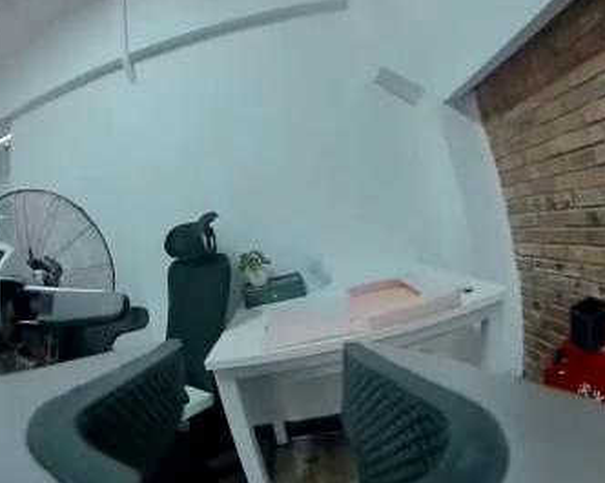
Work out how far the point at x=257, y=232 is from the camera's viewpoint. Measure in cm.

120.7

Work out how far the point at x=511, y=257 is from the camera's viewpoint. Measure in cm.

107.3

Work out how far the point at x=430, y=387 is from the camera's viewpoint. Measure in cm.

6.5

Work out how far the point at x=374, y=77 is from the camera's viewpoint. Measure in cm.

115.4

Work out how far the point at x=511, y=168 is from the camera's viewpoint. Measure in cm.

95.7

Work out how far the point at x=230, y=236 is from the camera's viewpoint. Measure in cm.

120.3

